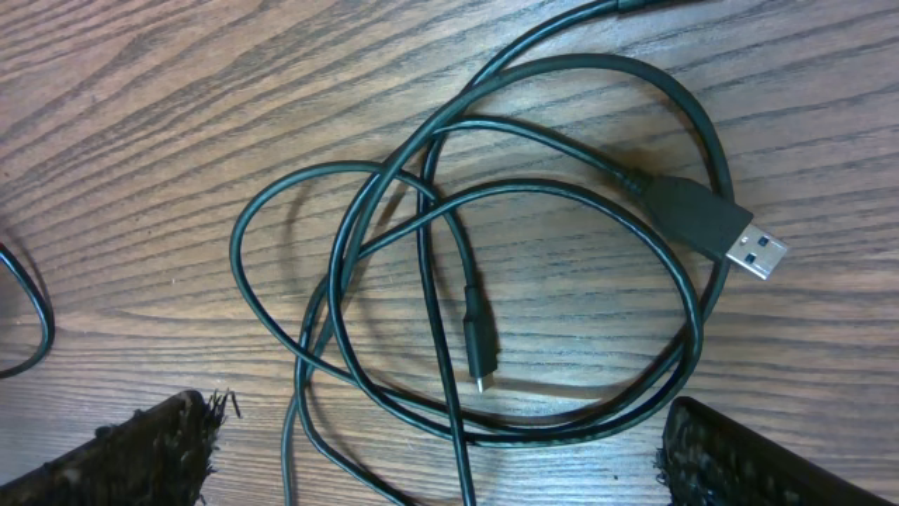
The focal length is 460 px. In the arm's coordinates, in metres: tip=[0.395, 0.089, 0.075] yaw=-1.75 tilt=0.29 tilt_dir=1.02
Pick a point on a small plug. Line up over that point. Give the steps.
Small plug: at (482, 343)
Going straight down, the gripper lands at: (506, 277)
Error right in the image: about -0.007 m
Error up in the image: about -0.026 m
Image right, in the arm's axes = (cos(yaw), sin(yaw)) = (cos(-1.75), sin(-1.75)) = (-0.178, -0.984)
Image up, in the arm's axes = (-sin(yaw), cos(yaw)) = (0.984, -0.178)
Move = error right * image right + error up * image up = -0.007 * (-0.178, -0.984) + (-0.026) * (0.984, -0.178) = (-0.024, 0.012) m
Target = tip + move = (0.395, 0.089) + (-0.024, 0.012) = (0.371, 0.101) m
Distance to move = sqrt((-0.024)^2 + 0.012^2) = 0.027 m
Lined up before moving (within 0.02 m)? 0.027 >= 0.02, so no
